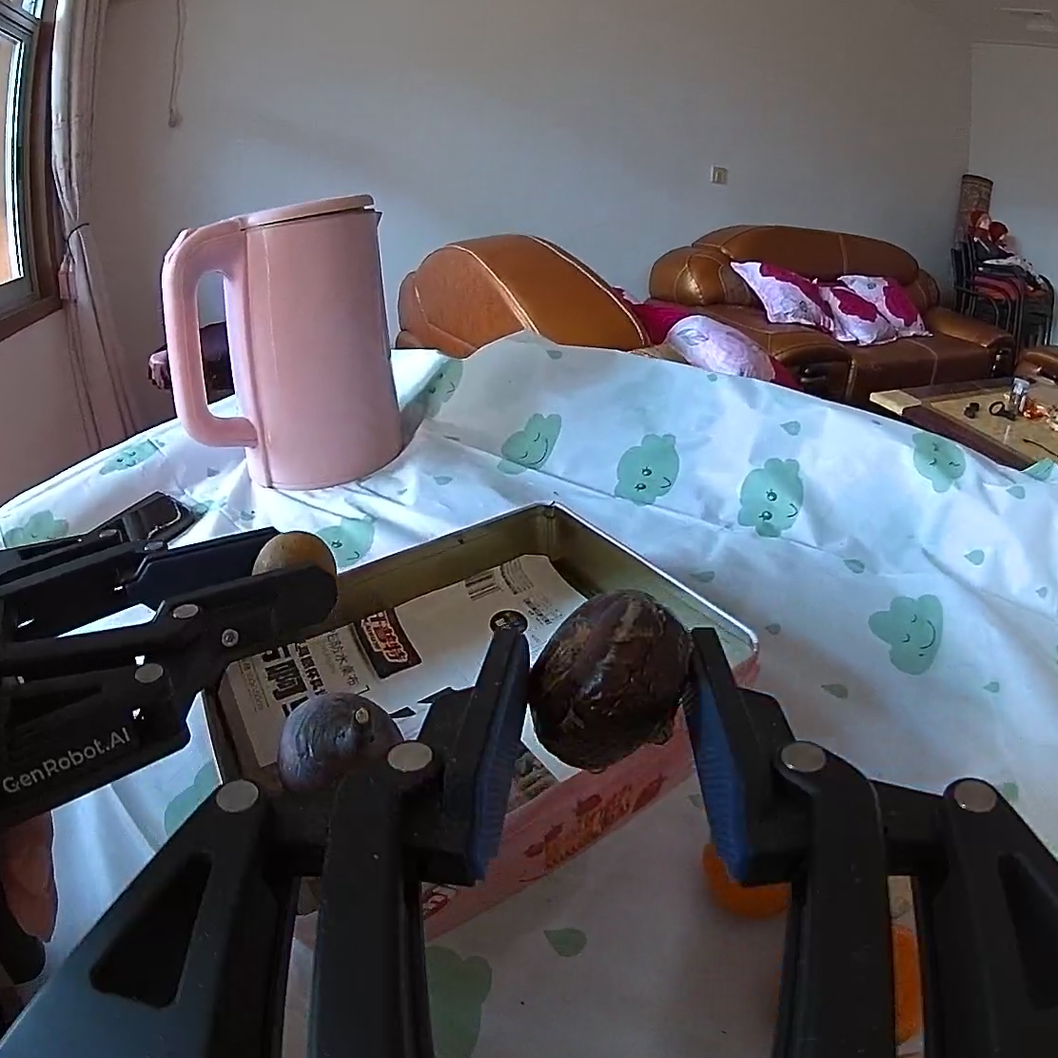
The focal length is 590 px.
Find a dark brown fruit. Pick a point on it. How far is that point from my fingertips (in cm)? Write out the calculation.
Where the fingertips would meet: pixel (605, 655), depth ≈ 12.9 cm
Dark brown fruit: pixel (611, 678), depth ≈ 10.3 cm
Ahead = object depth - fingertip depth = 10.3 - 12.9 = -2.6 cm
Right of the fingertips ≈ 0.1 cm
Down from the fingertips ≈ -0.3 cm
Total distance = sqrt(ahead^2 + right^2 + down^2) = sqrt((-2.6)^2 + 0.1^2 + (-0.3)^2) = 2.6 cm
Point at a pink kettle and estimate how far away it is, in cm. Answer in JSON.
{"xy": [320, 421], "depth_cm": 39.5}
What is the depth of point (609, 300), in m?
1.316
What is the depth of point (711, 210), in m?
2.678
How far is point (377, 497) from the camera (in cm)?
38.8
